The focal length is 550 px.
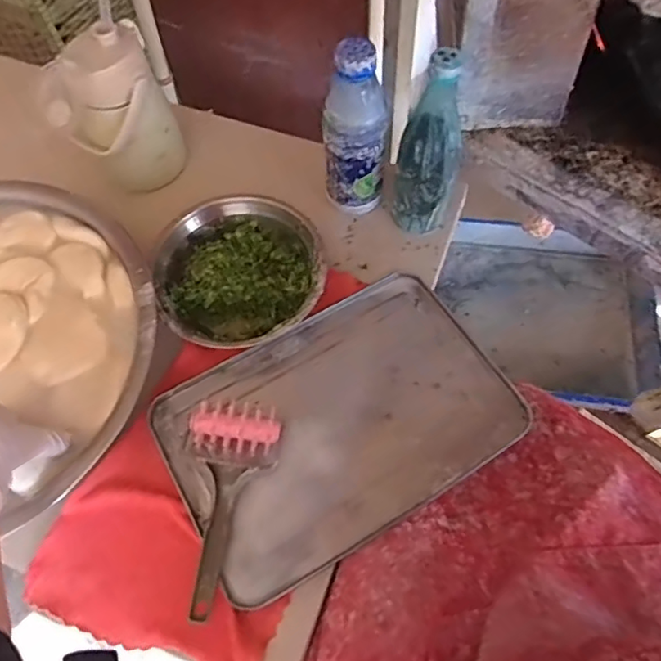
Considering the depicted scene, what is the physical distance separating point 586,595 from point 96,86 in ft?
2.262

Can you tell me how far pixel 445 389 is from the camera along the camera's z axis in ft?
1.930

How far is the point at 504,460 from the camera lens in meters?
0.617

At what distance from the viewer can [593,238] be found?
634 mm

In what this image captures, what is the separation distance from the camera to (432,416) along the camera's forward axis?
22.72 inches

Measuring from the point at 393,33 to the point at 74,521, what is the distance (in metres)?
0.981

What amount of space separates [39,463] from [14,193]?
0.314 metres

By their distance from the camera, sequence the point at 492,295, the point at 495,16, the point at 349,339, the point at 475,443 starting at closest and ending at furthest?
1. the point at 495,16
2. the point at 475,443
3. the point at 349,339
4. the point at 492,295

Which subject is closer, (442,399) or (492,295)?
(442,399)

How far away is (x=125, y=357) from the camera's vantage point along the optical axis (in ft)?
1.689

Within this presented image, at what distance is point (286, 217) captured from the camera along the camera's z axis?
24.33 inches

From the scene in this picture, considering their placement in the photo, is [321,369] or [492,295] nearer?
[321,369]

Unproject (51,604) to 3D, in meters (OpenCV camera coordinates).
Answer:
(-0.260, 0.257, 0.515)

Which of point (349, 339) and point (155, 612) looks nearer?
point (155, 612)

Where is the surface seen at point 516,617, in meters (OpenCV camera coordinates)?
(0.152, 0.234, 0.450)

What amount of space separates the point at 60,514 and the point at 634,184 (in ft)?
2.270

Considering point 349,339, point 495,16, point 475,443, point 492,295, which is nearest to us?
point 495,16

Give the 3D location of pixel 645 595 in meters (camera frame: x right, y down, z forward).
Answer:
(0.270, 0.228, 0.472)

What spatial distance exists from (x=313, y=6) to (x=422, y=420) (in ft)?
3.250

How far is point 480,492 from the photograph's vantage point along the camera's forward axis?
1.954ft

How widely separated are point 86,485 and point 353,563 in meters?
0.276

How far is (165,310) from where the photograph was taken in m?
0.582

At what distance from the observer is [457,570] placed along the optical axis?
516mm
